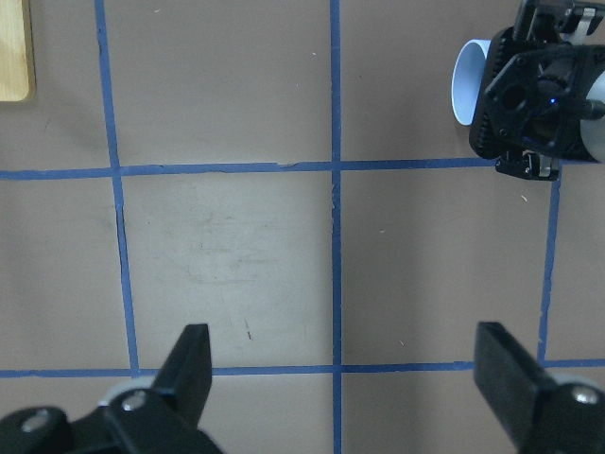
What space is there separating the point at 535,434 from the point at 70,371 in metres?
0.558

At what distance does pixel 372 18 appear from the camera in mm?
447

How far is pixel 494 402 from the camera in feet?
0.422

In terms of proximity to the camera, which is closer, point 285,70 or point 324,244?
point 285,70

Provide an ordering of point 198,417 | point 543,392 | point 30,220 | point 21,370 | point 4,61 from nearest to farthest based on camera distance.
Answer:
point 543,392 → point 198,417 → point 4,61 → point 30,220 → point 21,370

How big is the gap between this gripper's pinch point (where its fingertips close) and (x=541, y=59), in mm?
201

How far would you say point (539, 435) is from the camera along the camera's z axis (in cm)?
8.2

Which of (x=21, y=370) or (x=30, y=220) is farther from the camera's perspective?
(x=21, y=370)

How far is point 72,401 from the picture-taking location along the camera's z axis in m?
0.525

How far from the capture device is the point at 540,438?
8.0 centimetres

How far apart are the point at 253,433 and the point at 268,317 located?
0.492 ft

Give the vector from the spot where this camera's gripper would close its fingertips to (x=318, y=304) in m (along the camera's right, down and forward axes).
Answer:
(-0.003, 0.051, 0.344)

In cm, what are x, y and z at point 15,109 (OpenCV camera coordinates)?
(-31.0, -12.2, 46.3)

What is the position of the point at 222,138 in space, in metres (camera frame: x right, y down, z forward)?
(-0.093, -0.092, 0.469)

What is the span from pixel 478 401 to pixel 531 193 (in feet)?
0.825

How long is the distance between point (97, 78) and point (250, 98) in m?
0.160

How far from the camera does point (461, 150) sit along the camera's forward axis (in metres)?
0.472

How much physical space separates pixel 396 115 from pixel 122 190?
30.4cm

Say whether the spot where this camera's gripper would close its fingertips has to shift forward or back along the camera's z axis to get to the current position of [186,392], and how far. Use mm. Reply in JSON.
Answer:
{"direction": "back", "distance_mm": 42}

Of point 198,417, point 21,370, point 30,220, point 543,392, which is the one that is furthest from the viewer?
point 21,370

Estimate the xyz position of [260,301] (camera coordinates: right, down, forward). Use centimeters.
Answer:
(-5.7, 8.6, 50.2)

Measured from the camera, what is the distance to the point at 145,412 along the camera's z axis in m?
0.095

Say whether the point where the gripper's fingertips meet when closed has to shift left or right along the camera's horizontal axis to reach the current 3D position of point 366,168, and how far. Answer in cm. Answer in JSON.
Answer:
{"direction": "right", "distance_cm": 4.9}

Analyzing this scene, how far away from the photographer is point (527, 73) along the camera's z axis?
25.3 cm

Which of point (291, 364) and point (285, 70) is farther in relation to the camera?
point (291, 364)

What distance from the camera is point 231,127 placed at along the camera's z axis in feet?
1.532

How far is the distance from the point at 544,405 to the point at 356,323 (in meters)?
0.409
